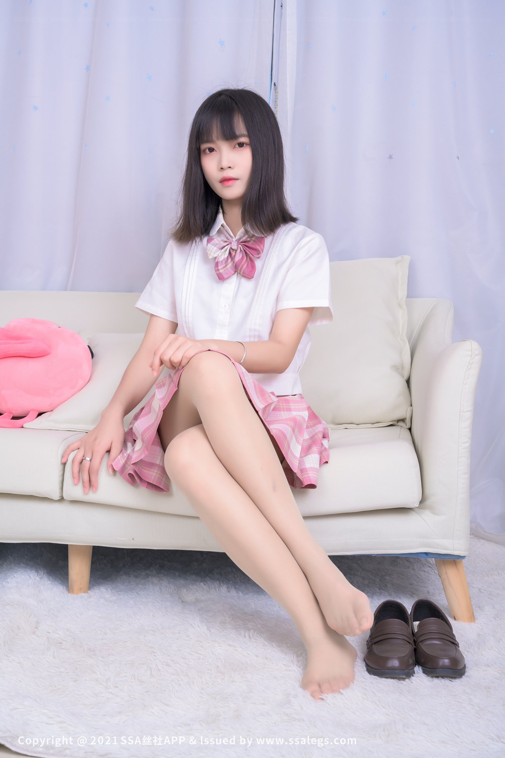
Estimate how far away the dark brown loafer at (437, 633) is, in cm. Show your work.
Edge pixels: (418, 599), (448, 677)
Physical size ≈ 16.4 cm
Size in pixels = √((448 − 418)² + (677 − 599)²) = 84 px
Focal length ≈ 880 px
Depth = focal length × physical size / size in pixels = 880 × 16.4 / 84 = 171.8 cm
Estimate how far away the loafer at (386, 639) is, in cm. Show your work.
Edge pixels: (391, 600), (390, 678)
Physical size ≈ 15.3 cm
Size in pixels = √((391 − 390)² + (678 − 600)²) = 78 px
Depth = focal length × physical size / size in pixels = 880 × 15.3 / 78 = 172.6 cm
